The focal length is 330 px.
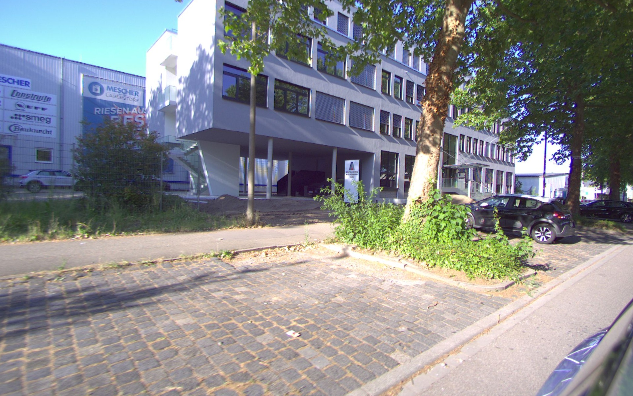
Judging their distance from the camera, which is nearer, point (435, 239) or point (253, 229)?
point (435, 239)

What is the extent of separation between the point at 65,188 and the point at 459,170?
3591cm

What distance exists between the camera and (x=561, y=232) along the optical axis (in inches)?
403

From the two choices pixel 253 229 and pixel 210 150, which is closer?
pixel 253 229

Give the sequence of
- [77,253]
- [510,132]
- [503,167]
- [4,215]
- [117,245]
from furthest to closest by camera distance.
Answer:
1. [503,167]
2. [510,132]
3. [4,215]
4. [117,245]
5. [77,253]

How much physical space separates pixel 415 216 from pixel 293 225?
4384 mm

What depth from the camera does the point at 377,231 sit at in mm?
7093

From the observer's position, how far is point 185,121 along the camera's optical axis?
20905 millimetres

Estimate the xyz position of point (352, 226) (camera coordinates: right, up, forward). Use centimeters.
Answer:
(95, -72, 769)

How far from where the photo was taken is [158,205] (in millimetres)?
11330

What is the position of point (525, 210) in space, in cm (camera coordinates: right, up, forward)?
(708, -52, 1087)

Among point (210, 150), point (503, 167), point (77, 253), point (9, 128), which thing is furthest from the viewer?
point (503, 167)

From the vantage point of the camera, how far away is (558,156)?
21.6 m

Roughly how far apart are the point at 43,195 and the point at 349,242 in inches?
350

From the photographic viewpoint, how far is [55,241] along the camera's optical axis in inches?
255

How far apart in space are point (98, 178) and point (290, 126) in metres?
12.5

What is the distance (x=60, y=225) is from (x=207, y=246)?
3941mm

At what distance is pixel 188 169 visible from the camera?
83.5 ft

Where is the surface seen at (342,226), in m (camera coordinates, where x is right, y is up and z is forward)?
(0.73, -0.75, 7.94)

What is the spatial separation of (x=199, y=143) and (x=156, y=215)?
14150 mm

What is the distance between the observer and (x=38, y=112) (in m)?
30.3

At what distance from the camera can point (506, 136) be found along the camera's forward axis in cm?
1950

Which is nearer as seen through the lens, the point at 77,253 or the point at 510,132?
the point at 77,253
